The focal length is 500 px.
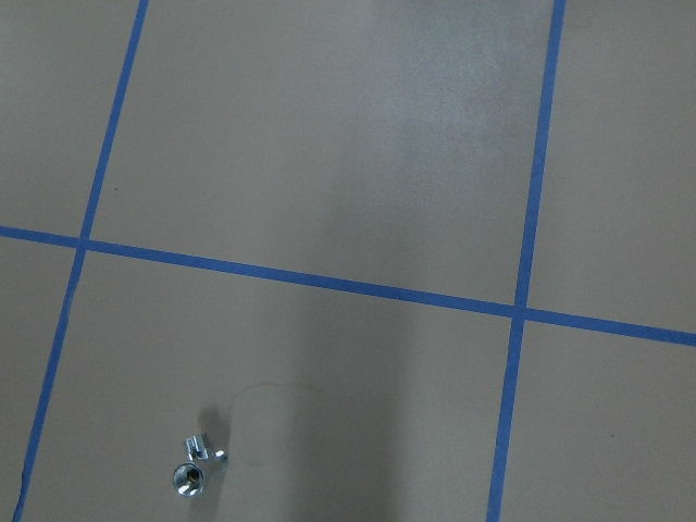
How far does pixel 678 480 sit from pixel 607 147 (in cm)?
26.8

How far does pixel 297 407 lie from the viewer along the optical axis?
42.5 centimetres

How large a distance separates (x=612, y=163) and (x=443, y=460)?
28.3 centimetres

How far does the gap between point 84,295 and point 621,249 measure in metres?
0.47

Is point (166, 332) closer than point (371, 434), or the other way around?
point (371, 434)

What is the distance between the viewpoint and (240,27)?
0.48 meters

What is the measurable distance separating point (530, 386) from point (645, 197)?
7.19 inches

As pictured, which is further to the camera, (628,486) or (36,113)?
(36,113)

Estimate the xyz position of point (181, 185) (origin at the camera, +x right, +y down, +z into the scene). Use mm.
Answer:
(-156, -69, 469)

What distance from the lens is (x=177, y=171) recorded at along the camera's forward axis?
1.547 ft

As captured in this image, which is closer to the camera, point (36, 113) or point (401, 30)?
point (401, 30)

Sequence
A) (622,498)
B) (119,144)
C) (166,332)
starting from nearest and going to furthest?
(622,498) < (166,332) < (119,144)

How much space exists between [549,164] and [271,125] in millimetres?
250

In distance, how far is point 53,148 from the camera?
492 millimetres

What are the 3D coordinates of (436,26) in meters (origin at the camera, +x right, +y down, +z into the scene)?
(0.081, -0.213, 0.459)

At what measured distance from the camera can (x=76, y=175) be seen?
0.48 meters

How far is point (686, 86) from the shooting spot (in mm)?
421

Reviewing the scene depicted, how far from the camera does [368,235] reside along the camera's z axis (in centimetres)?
43.9

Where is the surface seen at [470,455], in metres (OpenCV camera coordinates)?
(0.098, 0.157, 0.401)

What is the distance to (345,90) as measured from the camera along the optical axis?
461 mm

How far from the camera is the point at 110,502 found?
434 millimetres

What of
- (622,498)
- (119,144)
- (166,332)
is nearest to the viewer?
(622,498)

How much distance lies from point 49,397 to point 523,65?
0.52m
